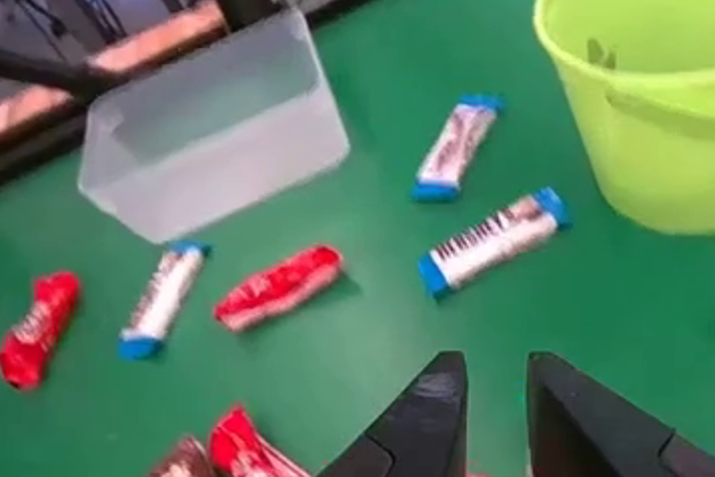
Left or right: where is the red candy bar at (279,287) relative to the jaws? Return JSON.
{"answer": "left"}
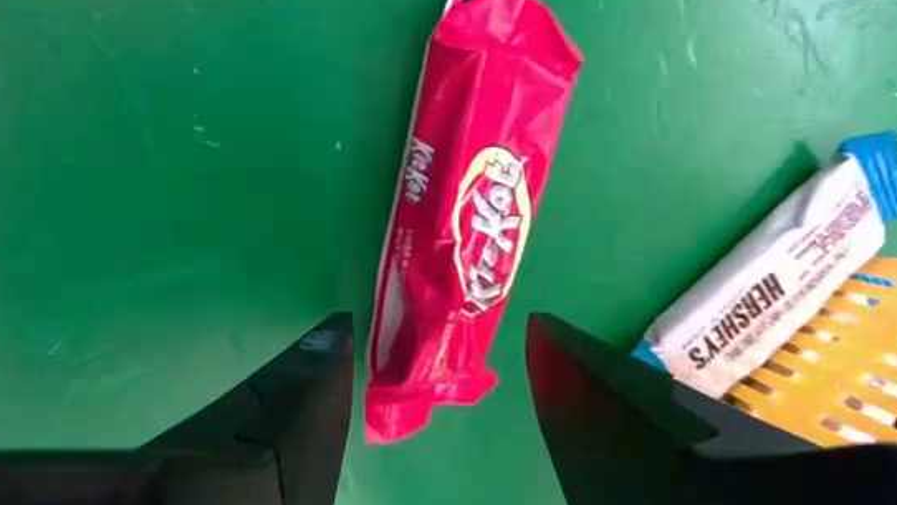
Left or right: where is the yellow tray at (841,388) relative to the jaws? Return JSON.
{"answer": "right"}
